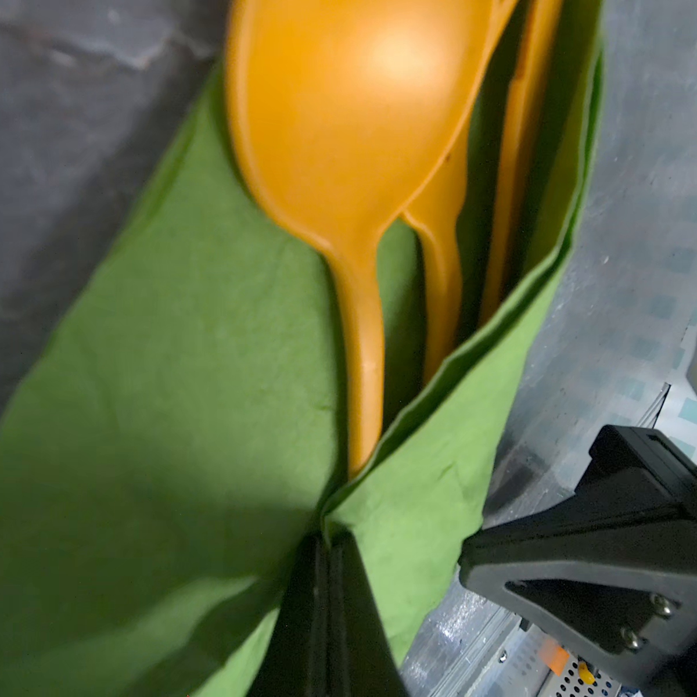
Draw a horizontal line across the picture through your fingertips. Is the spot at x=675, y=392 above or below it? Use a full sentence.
In the picture, the spot at x=675, y=392 is above the fingertips.
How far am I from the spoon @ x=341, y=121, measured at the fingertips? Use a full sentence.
Measured from the fingertips, the spoon @ x=341, y=121 is 88 mm away.
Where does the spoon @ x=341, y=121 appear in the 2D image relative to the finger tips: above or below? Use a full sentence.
In the 2D image, the spoon @ x=341, y=121 is above the finger tips.
